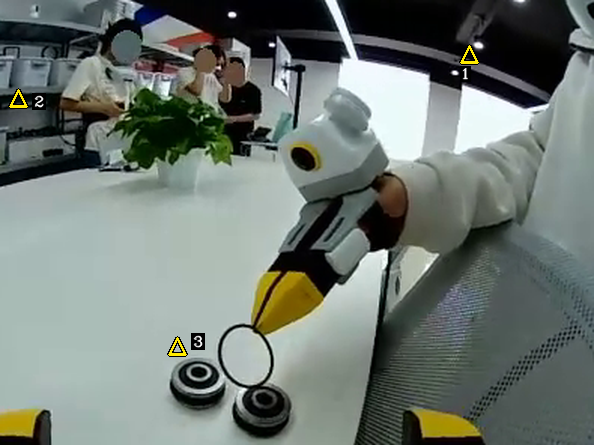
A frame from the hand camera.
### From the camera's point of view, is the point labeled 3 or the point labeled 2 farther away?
point labeled 2

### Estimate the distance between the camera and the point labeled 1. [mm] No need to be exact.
3941

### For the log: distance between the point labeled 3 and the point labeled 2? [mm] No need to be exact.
2693

